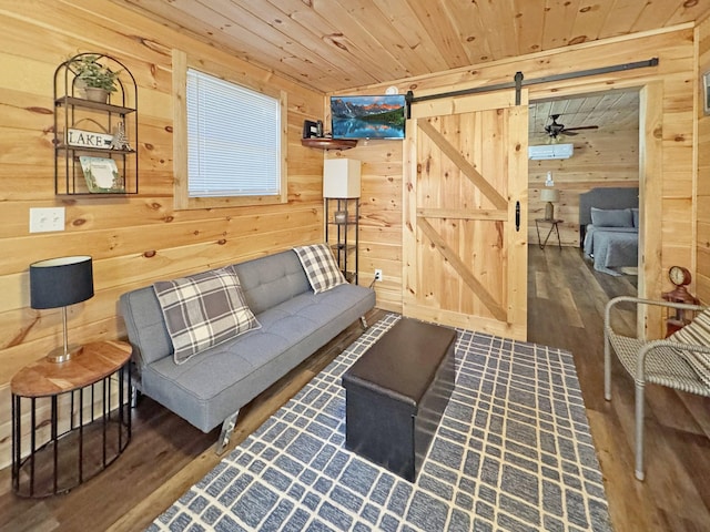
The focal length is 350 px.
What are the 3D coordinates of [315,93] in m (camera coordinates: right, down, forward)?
(-0.42, -1.85, 3.79)

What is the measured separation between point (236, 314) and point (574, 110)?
5.96 metres

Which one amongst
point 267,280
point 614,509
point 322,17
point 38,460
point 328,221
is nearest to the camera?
point 614,509

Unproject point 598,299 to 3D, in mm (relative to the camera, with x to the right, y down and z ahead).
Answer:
(2891, 402, 4195)

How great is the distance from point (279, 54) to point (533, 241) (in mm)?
7385

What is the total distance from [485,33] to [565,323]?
269 centimetres

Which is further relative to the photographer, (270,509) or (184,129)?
(184,129)

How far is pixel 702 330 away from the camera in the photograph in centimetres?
185

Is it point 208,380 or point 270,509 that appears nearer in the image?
point 270,509

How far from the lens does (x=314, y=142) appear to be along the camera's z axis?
356 cm

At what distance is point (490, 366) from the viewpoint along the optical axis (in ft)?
8.76

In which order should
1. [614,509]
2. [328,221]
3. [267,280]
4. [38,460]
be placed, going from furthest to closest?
[328,221] → [267,280] → [38,460] → [614,509]

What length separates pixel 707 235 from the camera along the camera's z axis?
2381 millimetres

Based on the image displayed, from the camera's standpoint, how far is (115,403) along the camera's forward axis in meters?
2.20

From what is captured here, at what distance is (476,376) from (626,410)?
86cm

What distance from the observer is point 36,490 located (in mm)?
1564

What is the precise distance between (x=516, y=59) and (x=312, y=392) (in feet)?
10.3

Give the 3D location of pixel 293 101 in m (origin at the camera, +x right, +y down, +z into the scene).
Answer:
(-0.61, -1.62, 3.48)

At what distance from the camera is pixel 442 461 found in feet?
5.65

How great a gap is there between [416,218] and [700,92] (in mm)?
2209

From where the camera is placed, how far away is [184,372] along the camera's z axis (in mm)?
1839

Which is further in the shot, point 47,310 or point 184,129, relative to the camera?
point 184,129

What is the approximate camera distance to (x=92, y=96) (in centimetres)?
188
